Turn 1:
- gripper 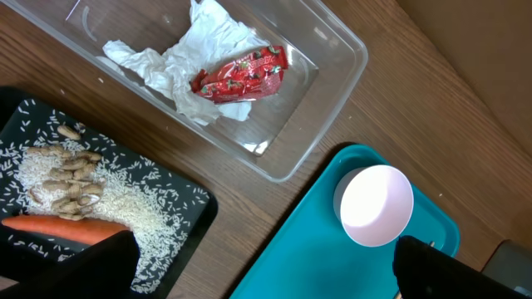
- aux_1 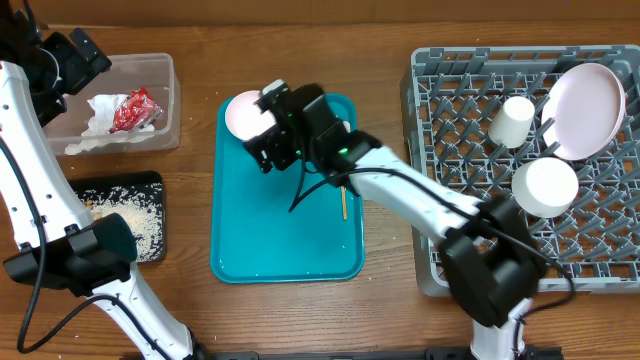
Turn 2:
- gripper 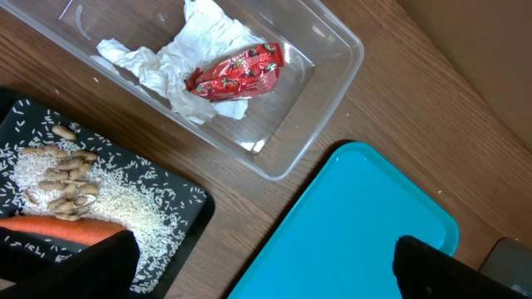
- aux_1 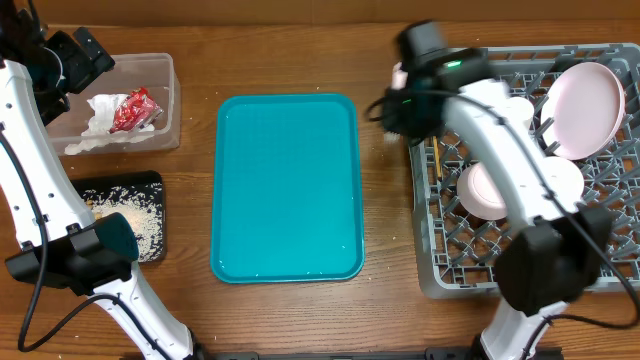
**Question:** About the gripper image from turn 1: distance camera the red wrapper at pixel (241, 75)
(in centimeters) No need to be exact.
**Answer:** 31 cm

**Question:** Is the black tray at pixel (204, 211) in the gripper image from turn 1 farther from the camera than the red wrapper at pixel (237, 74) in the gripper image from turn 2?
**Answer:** yes

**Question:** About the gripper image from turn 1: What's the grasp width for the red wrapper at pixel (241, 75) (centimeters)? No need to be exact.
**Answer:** 5 cm

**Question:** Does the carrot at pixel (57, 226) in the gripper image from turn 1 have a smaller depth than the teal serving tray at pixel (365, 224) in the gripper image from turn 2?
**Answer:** yes

